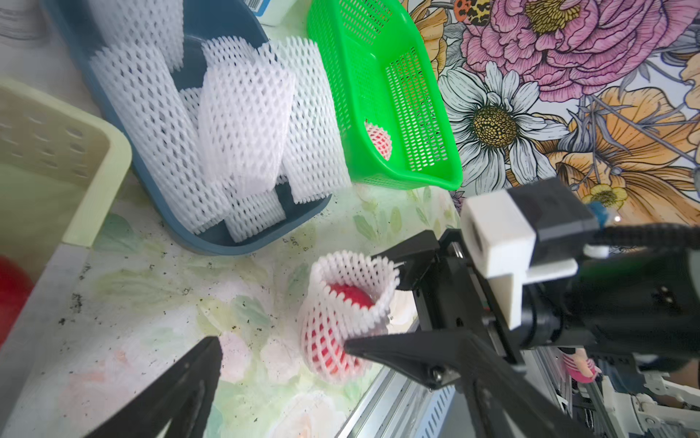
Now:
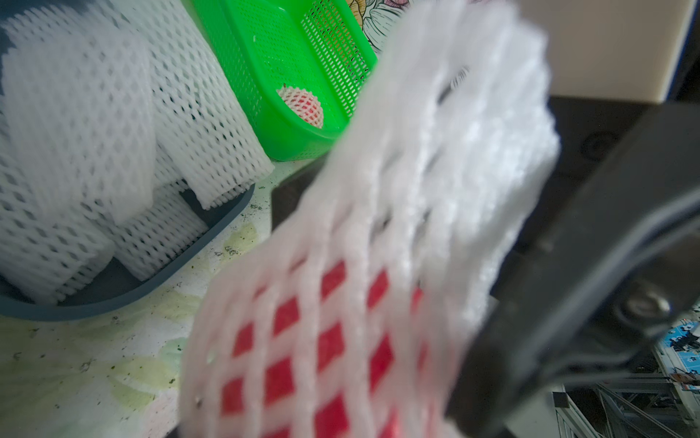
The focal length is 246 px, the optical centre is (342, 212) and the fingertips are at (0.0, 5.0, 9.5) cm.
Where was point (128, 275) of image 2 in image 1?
[227, 234]
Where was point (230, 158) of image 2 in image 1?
[324, 170]
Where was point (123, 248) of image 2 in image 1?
[231, 214]
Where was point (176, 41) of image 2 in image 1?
[311, 77]
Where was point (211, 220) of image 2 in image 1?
[289, 212]
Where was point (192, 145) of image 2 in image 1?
[300, 152]
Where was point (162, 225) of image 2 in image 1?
[259, 205]
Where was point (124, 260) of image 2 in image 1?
[228, 222]
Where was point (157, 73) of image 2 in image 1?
[293, 98]
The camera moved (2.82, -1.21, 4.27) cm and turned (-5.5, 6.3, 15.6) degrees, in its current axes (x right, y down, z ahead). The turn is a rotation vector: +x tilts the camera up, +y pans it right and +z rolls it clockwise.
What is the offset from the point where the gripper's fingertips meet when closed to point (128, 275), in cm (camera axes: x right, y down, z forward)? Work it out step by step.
Match in image 1: (227, 234)
Lens distortion: small
Corrected for the turn = (227, 234) rotated by (5.5, -6.3, -15.6) degrees = (202, 246)
Shift in x = 202 − 128 = 74 px
Pixels from centre = 202 − 342 = -140 px
Depth = (focal length × move right − pixels from centre × move ahead) ÷ shift = (246 × 2.82 − (-140) × 4.27) ÷ 74 = (693.72 − (-597.8)) ÷ 74 = 1291.52 ÷ 74 = 17.5 cm
Right of the camera ≈ -15.3 cm
Down from the camera ≈ 4.2 cm
From the fingertips = (right, down, depth) − fingertips = (-15.3, 4.2, 17.5) − (0.0, 5.0, 9.5) = (-15.3, -0.8, 8.0) cm
Would closing now pinch that exact spot? no
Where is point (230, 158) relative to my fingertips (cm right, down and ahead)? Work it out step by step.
Match in image 1: (324, 170)
Lens distortion: small
Corrected for the turn = (324, 170) rotated by (5.5, -6.3, -15.6) degrees = (282, 155)
Shift in x = 282 − 230 = 52 px
Pixels from centre = 282 − 342 = -60 px
Depth = (focal length × move right − pixels from centre × move ahead) ÷ shift = (246 × 2.82 − (-60) × 4.27) ÷ 52 = (693.72 − (-256.2)) ÷ 52 = 949.92 ÷ 52 = 18.3 cm
Right of the camera ≈ -8.3 cm
Down from the camera ≈ -3.7 cm
From the fingertips = (right, down, depth) − fingertips = (-8.3, -3.7, 18.3) − (0.0, 5.0, 9.5) = (-8.3, -8.7, 8.8) cm
Would closing now pinch that exact spot? no
